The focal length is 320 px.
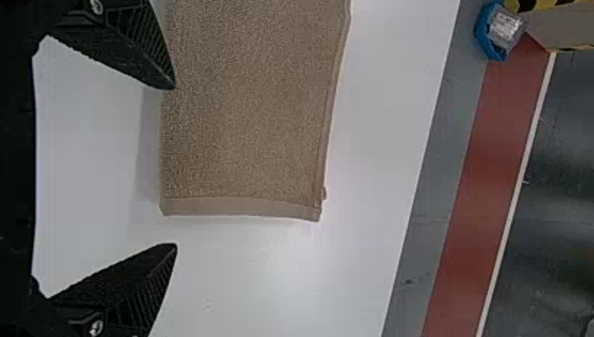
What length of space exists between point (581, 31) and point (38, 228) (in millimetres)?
2755

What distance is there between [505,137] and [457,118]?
0.688m

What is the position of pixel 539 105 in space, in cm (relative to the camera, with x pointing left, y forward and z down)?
(-192.4, 246.2, -49.7)

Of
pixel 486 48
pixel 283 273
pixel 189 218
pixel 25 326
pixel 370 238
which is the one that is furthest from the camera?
pixel 486 48

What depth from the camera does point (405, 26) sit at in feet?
1.220

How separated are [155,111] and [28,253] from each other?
16.6 centimetres

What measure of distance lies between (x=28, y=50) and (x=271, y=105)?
199 millimetres

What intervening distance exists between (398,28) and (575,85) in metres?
3.483

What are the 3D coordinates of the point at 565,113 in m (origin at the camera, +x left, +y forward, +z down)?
(-2.428, 2.801, -0.500)

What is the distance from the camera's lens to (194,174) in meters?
0.251

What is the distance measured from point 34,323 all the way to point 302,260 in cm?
27.2

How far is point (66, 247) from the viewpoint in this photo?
0.228 m

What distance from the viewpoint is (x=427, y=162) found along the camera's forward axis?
1770 mm

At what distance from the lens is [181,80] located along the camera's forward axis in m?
0.237

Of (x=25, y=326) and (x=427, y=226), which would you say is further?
(x=427, y=226)

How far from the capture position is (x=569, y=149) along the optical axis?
303.0cm

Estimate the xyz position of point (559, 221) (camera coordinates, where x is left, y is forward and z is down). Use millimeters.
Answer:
(-2736, 3240, 547)

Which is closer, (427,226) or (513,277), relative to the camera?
(427,226)

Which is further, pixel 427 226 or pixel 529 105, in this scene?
pixel 529 105

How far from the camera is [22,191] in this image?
0.096 meters

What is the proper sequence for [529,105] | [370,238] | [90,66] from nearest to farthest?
[90,66], [370,238], [529,105]

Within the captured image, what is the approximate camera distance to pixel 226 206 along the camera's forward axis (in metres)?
0.271

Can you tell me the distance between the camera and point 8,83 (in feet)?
0.308
